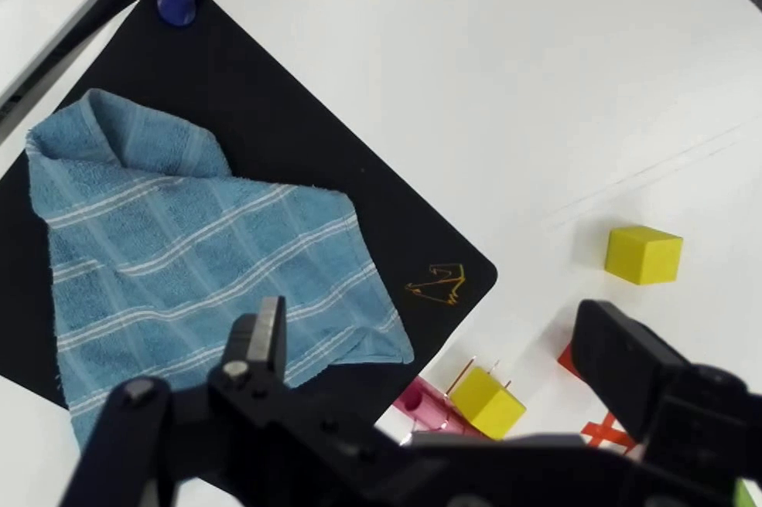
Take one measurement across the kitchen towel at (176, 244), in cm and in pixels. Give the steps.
Real size ≈ 27.0 cm
Edges: (52, 276), (349, 201)
Size in the image = √((349 − 52)² + (276 − 201)²) = 306 px
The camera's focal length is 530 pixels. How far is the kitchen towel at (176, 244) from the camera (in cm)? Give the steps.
Depth = focal length × real size / size in the image = 530 × 27.0 / 306 = 46.8 cm
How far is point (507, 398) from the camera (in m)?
0.56
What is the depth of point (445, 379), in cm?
59.5
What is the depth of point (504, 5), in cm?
48.6
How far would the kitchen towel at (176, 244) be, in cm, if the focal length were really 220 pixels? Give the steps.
Depth = focal length × real size / size in the image = 220 × 27.0 / 306 = 19.4 cm
